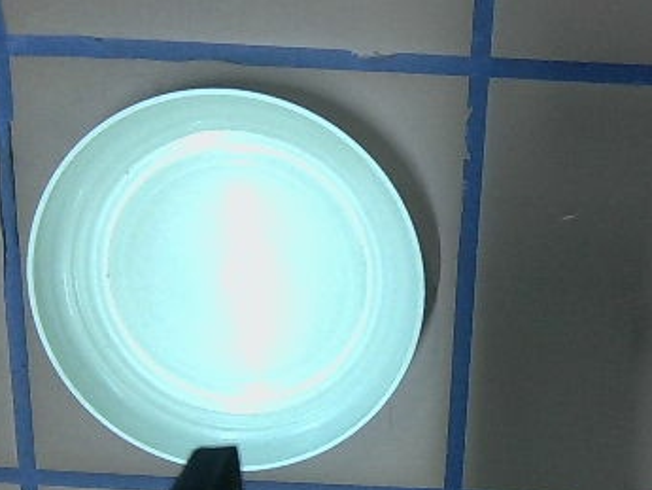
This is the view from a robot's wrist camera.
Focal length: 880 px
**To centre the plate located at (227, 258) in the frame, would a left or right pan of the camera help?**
Left

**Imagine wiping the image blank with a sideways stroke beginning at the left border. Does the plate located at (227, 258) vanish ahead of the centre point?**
Yes

